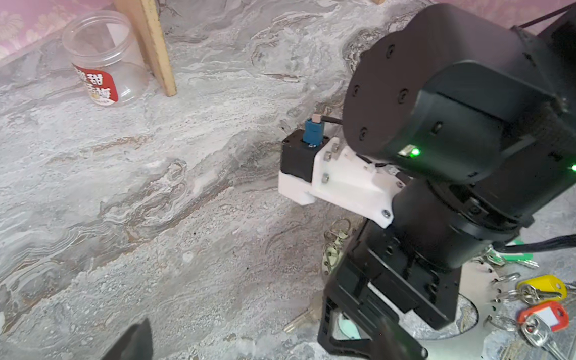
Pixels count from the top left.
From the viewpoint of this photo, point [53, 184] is thirty-seven centimetres away.
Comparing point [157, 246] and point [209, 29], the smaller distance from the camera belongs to point [157, 246].
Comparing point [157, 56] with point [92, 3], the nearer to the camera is point [157, 56].
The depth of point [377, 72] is seventeen centimetres.
